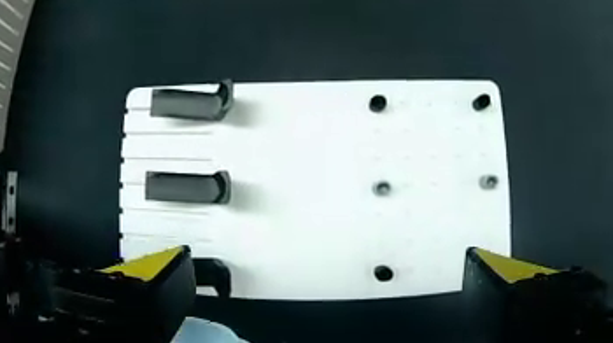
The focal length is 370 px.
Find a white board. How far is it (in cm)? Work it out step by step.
Pixel: (309, 228)
Opposite edges: (316, 83), (316, 298)
Size in the image = 298 - 83 = 215 px
Actual size ≈ 15.6 cm
Distance = focal length × actual size / size in the image = 370 × 15.6 / 215 = 26.8 cm
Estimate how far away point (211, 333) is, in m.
0.100
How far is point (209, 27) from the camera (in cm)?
29.3
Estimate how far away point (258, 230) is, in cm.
24.8
